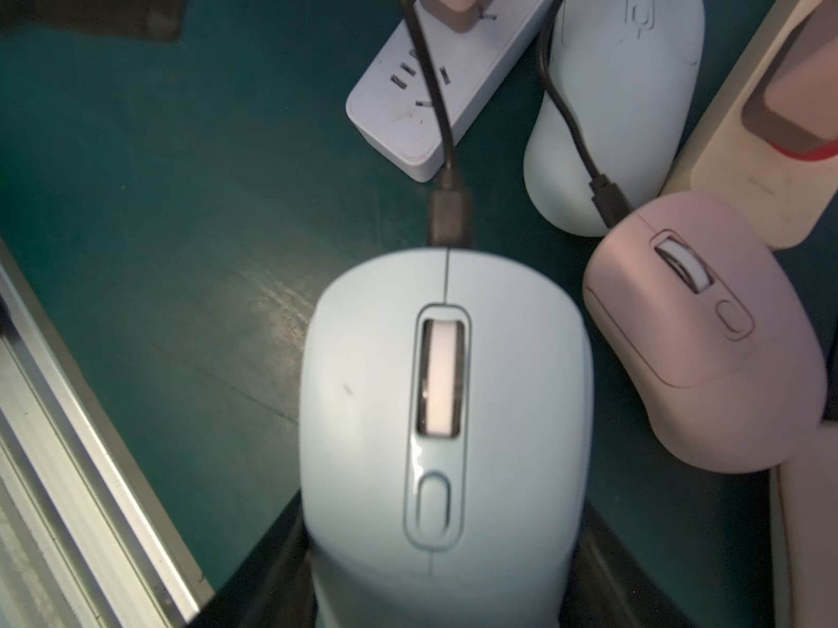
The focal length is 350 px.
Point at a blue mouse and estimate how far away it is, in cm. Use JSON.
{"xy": [444, 380], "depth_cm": 6.5}
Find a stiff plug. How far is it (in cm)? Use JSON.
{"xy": [449, 218], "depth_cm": 8.5}
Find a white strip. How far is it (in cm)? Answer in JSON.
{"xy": [405, 113], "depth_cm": 15.1}
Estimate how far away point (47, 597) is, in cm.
17.8
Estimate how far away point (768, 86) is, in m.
0.125
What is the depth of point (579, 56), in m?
0.146
